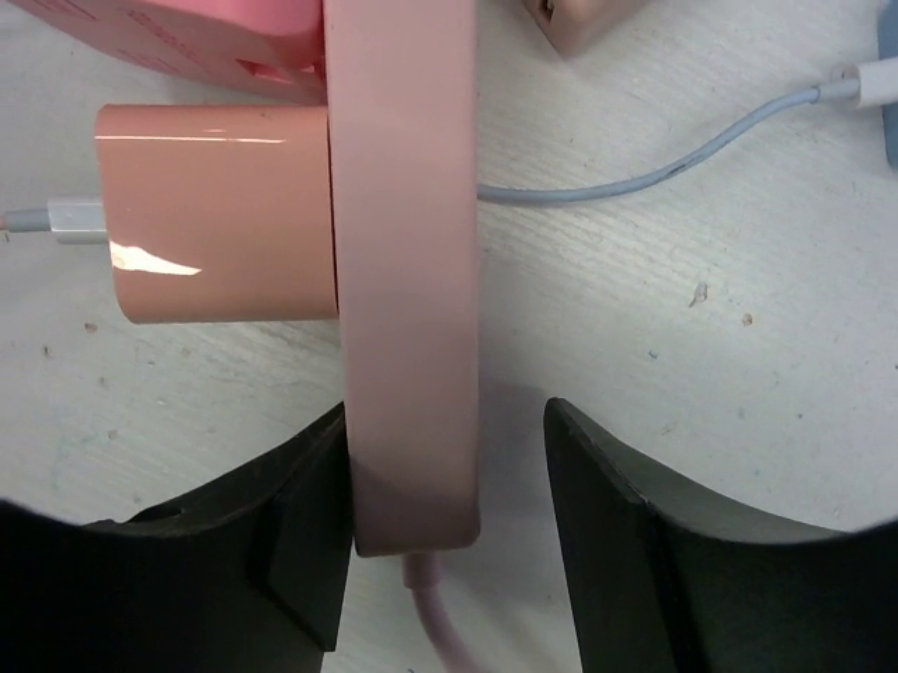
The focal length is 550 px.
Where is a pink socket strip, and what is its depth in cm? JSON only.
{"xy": [400, 55], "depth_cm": 9.5}
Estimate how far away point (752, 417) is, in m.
0.154
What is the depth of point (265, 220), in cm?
10.1
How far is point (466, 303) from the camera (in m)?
0.108
